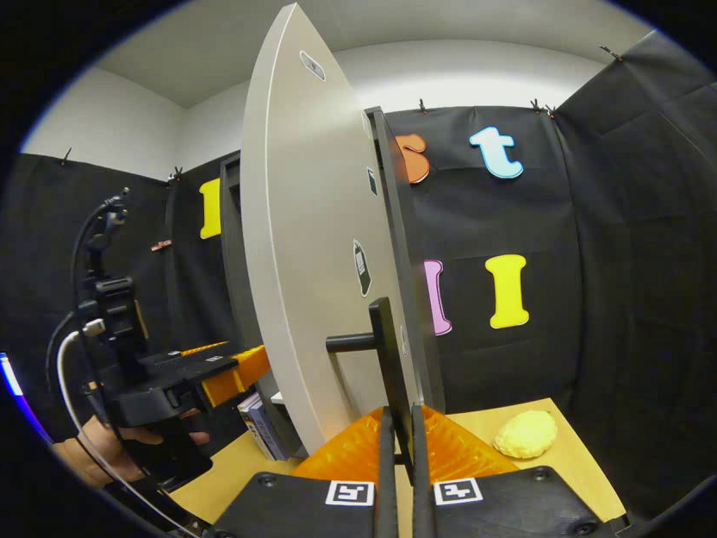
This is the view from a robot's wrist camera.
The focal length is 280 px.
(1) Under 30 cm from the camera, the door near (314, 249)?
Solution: yes
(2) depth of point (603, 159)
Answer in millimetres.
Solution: About 501 mm from the camera.
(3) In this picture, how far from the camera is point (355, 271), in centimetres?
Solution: 17.5 cm, roughly.
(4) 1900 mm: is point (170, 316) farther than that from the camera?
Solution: no
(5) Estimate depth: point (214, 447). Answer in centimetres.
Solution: 86.6 cm from the camera.
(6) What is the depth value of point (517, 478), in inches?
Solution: Roughly 1.7 in.
